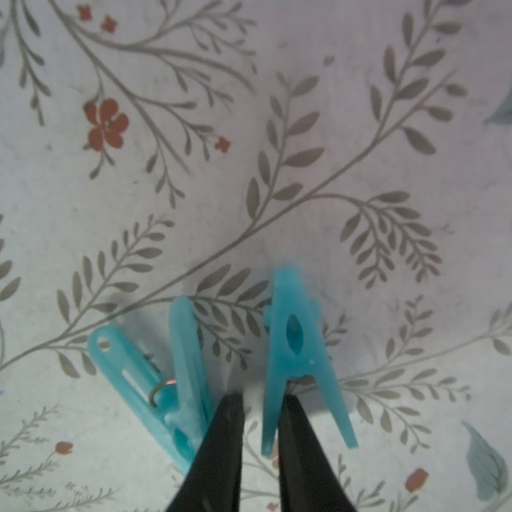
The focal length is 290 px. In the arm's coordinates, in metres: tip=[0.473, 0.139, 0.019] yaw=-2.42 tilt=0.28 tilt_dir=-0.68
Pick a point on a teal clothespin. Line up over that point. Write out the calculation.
Teal clothespin: at (291, 349)
Spot straight below the gripper: (260, 414)
Offset right in the picture ≈ 0.010 m
Offset up in the picture ≈ 0.023 m
Picture right, in the arm's axes = (cos(yaw), sin(yaw)) = (cos(-2.42), sin(-2.42)) = (-0.751, -0.661)
Picture up, in the arm's axes = (-sin(yaw), cos(yaw)) = (0.661, -0.751)
Move = offset right * picture right + offset up * picture up = 0.010 * (-0.751, -0.661) + 0.023 * (0.661, -0.751) = (0.008, -0.024) m
New position = tip + move = (0.473, 0.139) + (0.008, -0.024) = (0.481, 0.115) m
Length of the move = sqrt(0.008^2 + (-0.024)^2) = 0.025 m
Lined up before moving (within 0.02 m)? 0.025 >= 0.02, so no
